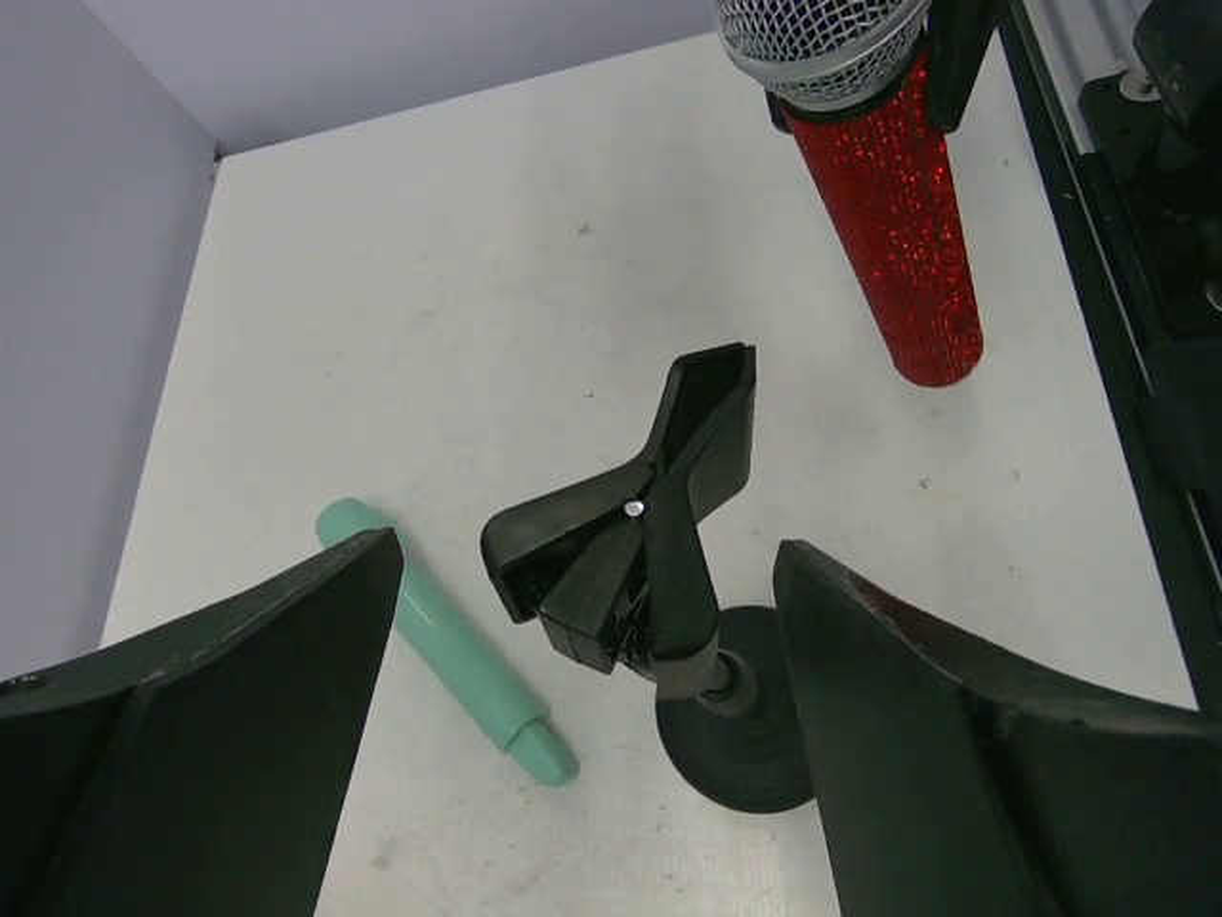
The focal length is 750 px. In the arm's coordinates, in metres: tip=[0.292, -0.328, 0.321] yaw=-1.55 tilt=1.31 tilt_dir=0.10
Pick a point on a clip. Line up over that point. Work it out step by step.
Clip: at (638, 509)
Where the gripper would land: (582, 553)
Offset right in the image ≈ 0.012 m
Offset up in the image ≈ 0.009 m
Image right, in the arm's axes = (cos(yaw), sin(yaw)) = (cos(-1.55), sin(-1.55)) = (0.021, -1.000)
Image up, in the arm's axes = (-sin(yaw), cos(yaw)) = (1.000, 0.021)
Move = offset right × image right + offset up × image up = 0.012 × (0.021, -1.000) + 0.009 × (1.000, 0.021) = (0.009, -0.012) m
New position = tip + move = (0.292, -0.328) + (0.009, -0.012) = (0.301, -0.340) m
Distance to move = √(0.009² + (-0.012)²) = 0.015 m
Lined up before moving (within 0.02 m)? 0.015 < 0.02, so yes
